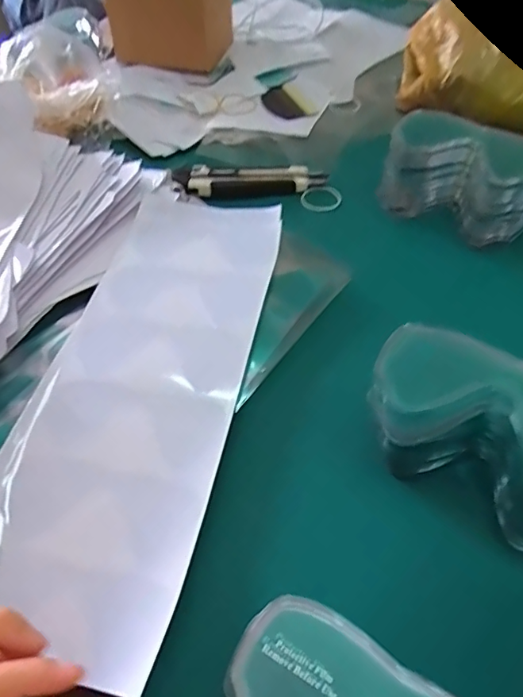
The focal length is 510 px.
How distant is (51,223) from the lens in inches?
19.73

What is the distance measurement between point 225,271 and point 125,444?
0.577 ft

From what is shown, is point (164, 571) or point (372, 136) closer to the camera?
point (164, 571)

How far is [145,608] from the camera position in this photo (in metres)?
0.286

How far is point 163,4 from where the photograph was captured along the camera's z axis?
647mm

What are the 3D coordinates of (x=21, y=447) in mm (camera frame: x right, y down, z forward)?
(-167, 69, 351)

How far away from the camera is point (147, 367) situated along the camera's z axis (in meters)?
0.392

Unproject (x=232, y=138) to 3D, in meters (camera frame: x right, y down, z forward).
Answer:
(-0.035, -0.247, 0.612)

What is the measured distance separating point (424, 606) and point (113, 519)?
20.3 centimetres

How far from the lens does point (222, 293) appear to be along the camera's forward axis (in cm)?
42.7

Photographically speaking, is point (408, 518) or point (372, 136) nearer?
point (408, 518)

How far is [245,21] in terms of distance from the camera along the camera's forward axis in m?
0.778

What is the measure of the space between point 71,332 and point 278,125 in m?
0.367

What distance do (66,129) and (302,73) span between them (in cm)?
31.1

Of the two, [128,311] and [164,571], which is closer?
[164,571]

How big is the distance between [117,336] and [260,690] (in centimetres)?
27.4

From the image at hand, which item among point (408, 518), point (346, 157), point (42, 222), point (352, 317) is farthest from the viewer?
point (346, 157)

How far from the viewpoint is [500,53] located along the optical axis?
0.513 meters

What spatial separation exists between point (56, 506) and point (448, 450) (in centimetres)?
26.0

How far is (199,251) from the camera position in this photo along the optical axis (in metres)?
0.463

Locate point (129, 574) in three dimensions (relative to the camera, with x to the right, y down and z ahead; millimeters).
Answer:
(-80, 136, 299)

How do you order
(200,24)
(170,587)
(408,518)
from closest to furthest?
(170,587) < (408,518) < (200,24)

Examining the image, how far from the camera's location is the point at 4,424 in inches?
14.64
